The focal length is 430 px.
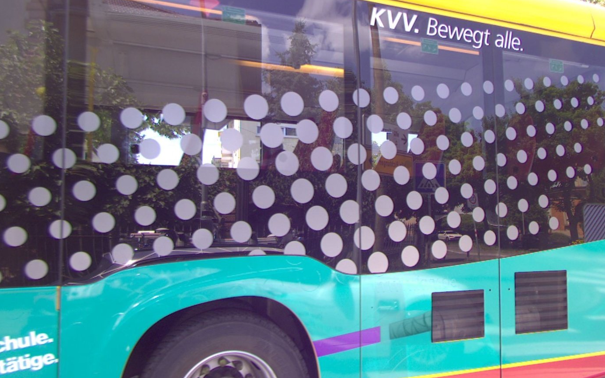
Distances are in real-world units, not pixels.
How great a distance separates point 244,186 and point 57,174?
89cm

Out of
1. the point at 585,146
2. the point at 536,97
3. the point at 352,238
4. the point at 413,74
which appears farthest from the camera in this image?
the point at 585,146

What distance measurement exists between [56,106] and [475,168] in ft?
8.72

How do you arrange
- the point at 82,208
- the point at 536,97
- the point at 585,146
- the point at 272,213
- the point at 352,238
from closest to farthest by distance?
the point at 82,208 → the point at 272,213 → the point at 352,238 → the point at 536,97 → the point at 585,146

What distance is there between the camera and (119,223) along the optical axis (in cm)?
213

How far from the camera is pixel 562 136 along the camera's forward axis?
3685 mm

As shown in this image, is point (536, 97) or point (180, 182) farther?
point (536, 97)

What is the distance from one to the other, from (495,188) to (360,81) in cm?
117

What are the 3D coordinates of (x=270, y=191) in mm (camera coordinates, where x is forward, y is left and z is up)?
(2382, 175, -16)

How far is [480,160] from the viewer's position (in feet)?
9.94

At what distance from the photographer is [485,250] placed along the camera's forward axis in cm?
279

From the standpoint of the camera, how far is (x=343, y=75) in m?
2.60

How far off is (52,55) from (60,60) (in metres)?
0.12

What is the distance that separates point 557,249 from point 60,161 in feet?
10.2

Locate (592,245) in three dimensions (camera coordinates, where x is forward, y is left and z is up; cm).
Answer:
(307, -212, -40)

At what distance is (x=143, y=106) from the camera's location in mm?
2231

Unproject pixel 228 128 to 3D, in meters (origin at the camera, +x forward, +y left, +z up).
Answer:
(2.32, 0.39, 0.31)

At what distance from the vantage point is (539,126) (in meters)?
3.74

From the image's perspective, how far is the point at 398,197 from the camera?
2.61 metres

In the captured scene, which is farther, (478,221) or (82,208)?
(478,221)

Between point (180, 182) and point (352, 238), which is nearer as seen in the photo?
point (180, 182)

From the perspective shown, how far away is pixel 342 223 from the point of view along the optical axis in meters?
2.42

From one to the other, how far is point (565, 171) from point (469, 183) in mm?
1049
